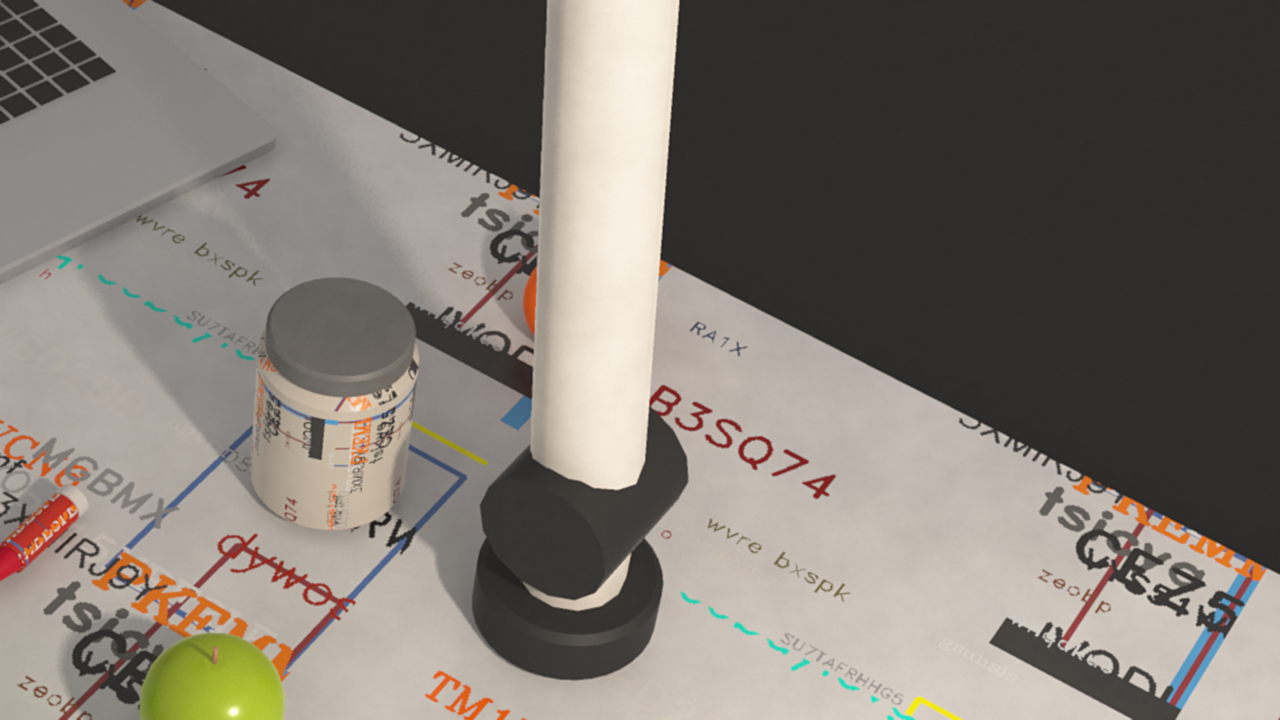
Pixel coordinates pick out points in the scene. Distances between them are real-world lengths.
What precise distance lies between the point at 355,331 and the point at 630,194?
23.5 centimetres

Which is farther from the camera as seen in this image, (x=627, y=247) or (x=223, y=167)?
(x=223, y=167)

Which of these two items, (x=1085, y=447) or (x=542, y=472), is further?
(x=1085, y=447)

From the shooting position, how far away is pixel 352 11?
9.162 ft

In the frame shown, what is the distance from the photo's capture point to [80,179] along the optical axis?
1.662 meters

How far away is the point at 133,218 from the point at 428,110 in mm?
1060

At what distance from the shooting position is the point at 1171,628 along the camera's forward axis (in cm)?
154.9

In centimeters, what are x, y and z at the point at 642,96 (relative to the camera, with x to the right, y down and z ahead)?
(0.1, -11.3, 124.4)

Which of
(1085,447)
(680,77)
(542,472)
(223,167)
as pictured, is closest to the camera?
(542,472)

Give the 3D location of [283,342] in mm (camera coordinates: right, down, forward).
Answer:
(-177, -9, 1447)

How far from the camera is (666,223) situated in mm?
2639

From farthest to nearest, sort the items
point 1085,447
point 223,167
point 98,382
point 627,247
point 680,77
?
point 680,77
point 1085,447
point 223,167
point 98,382
point 627,247

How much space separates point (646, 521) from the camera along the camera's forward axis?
1.421 meters

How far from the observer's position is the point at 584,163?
4.150 ft

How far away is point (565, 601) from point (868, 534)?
0.200m

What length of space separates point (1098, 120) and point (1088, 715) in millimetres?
1415

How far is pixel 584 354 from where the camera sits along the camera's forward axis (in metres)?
1.338

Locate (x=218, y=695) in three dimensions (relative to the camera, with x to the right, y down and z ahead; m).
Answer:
(-0.196, 0.156, 1.355)

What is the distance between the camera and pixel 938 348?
257.1 cm

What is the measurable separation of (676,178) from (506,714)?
1.289 metres

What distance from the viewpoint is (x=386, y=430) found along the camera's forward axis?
4.827 ft

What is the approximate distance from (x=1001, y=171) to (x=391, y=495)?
4.430ft
